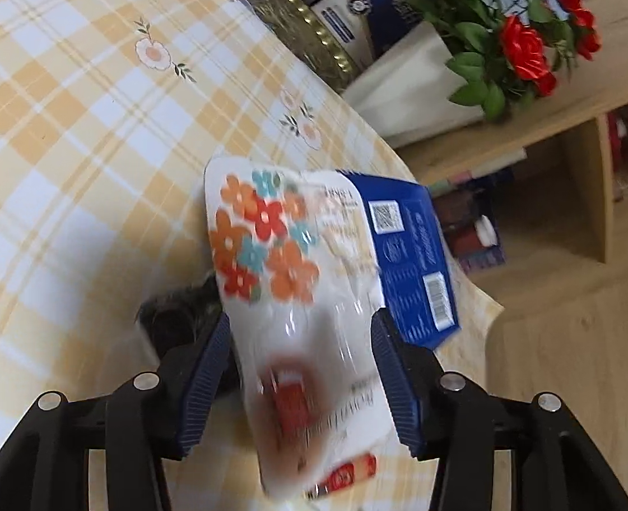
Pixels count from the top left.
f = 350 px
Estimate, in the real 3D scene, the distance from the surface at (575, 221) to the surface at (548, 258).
Around 123 mm, point to point.

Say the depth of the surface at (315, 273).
It's about 171 mm away.

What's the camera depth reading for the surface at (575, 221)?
Somewhere near 669 mm.

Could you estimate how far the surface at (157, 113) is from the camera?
That's 185 mm.

